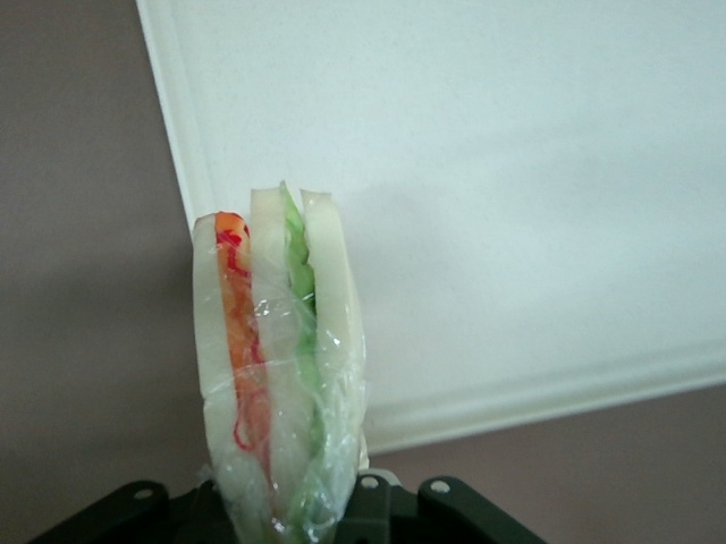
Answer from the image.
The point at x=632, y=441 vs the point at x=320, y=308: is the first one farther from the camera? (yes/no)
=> Yes.
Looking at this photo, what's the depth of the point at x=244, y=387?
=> That's 107 millimetres.
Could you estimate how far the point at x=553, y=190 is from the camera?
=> Somewhere near 222 millimetres.
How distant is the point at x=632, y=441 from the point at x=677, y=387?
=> About 40 millimetres, straight-line.
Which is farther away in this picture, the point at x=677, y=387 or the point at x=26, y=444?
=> The point at x=677, y=387, it's more distant.
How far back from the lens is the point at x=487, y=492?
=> 244 millimetres.
